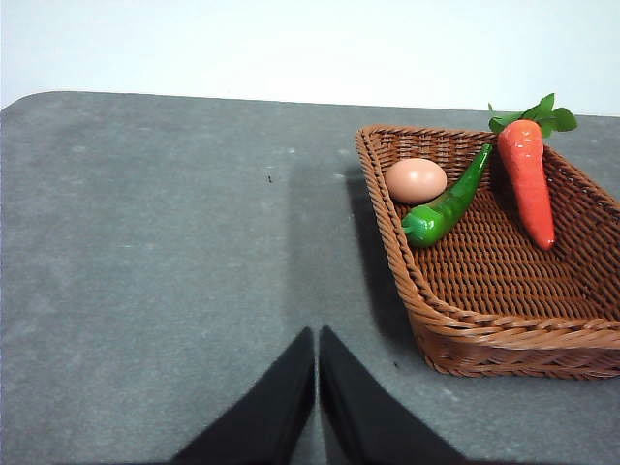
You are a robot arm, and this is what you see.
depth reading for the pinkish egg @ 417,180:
406 millimeters
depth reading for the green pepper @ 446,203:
371 millimeters
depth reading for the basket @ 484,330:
213 millimeters
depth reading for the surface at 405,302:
233 millimeters
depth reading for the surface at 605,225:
340 millimeters
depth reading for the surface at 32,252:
339 millimeters
